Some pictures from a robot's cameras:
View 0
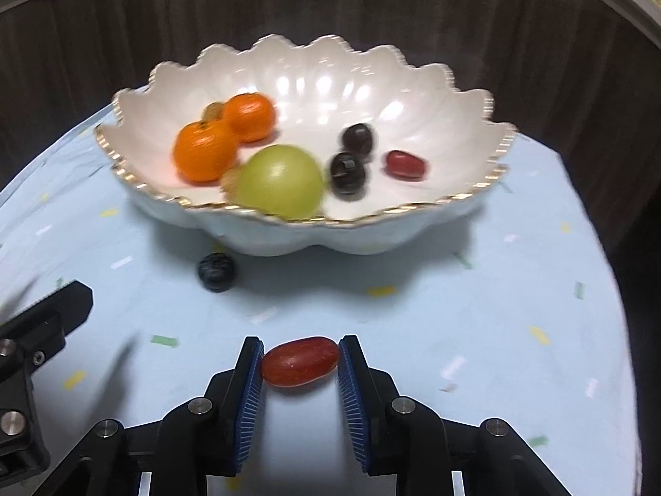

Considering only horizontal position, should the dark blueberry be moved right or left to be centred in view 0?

right

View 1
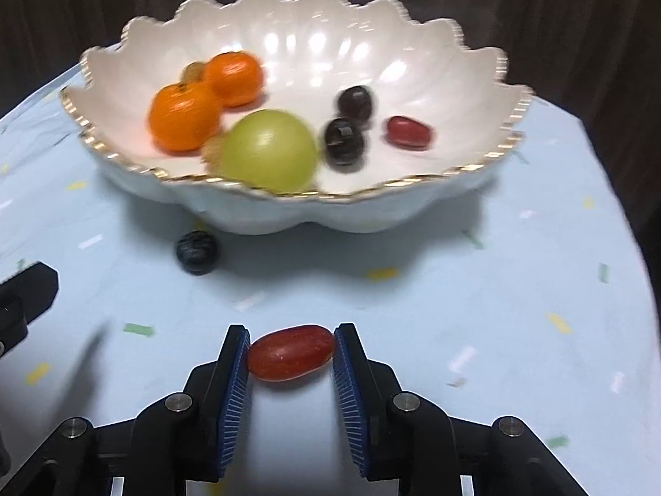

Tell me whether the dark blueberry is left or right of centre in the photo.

left

